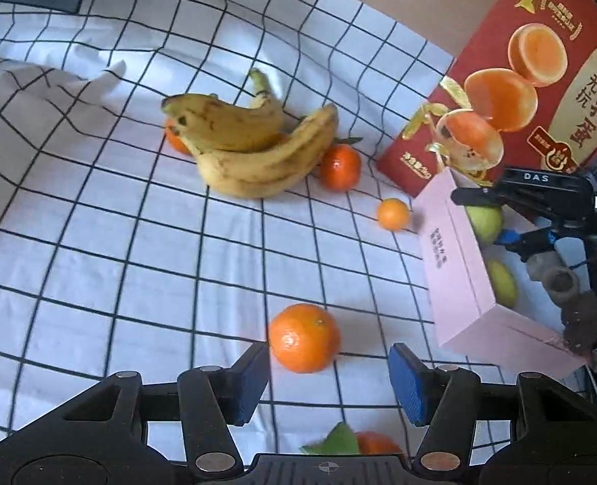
proximity winner the red bag at (x=530, y=90) vs the bananas at (x=249, y=147):
bananas
proximity winner point (x=141, y=91) vs the checked cloth at (x=71, y=227):
checked cloth at (x=71, y=227)
proximity winner the mandarin at (x=304, y=338) vs point (x=381, y=330):
mandarin at (x=304, y=338)
